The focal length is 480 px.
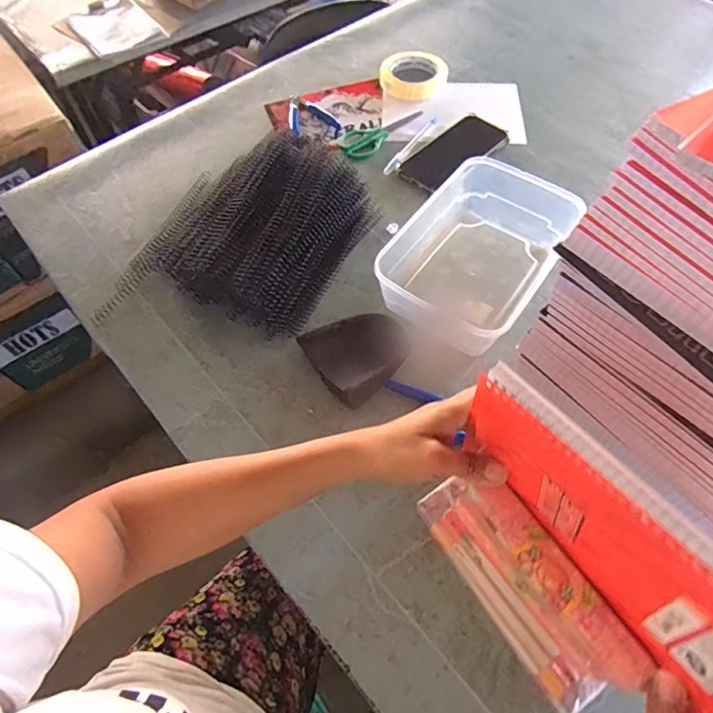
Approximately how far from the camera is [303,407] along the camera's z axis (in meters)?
0.505

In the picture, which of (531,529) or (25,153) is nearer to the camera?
(531,529)

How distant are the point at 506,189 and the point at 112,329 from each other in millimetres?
556

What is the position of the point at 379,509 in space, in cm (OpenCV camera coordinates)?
(2.1, 14.3, 44.7)

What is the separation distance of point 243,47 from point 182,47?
0.185 metres

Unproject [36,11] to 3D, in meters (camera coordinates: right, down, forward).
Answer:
(-0.951, -1.027, 1.425)

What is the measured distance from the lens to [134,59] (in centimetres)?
120.8

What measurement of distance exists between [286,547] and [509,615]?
0.643 feet

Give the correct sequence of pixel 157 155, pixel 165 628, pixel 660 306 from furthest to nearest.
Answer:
1. pixel 157 155
2. pixel 165 628
3. pixel 660 306

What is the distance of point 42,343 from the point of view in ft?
4.341

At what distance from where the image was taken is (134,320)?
56.4 centimetres

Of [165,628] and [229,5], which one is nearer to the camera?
[165,628]

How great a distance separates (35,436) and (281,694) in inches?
53.36

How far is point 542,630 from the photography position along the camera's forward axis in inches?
14.76

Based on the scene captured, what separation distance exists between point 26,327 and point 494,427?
1.351 meters

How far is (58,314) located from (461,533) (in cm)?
127.9

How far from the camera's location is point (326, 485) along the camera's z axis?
368mm

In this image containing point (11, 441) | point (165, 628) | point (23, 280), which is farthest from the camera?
point (11, 441)

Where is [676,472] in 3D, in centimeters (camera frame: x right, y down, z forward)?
(22.7, 8.2, 34.1)

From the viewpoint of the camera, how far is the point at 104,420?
1580 mm

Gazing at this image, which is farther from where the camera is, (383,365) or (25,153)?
(25,153)

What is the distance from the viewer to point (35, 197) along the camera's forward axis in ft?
2.273

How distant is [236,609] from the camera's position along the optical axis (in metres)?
0.544
